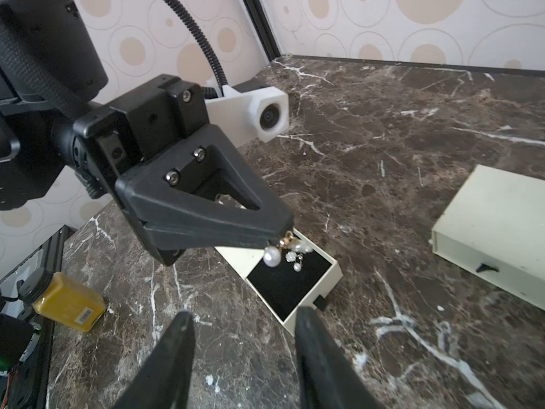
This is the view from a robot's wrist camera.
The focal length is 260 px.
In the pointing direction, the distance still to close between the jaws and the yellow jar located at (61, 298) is 0.186m.
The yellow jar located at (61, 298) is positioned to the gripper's left.
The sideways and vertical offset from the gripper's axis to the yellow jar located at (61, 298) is 0.254m left and 0.217m down.
